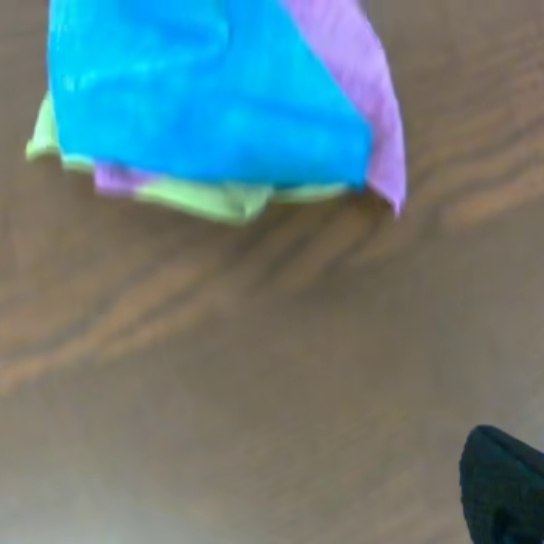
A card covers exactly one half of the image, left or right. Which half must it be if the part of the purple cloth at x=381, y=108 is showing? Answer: Left
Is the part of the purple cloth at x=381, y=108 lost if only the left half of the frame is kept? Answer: Yes
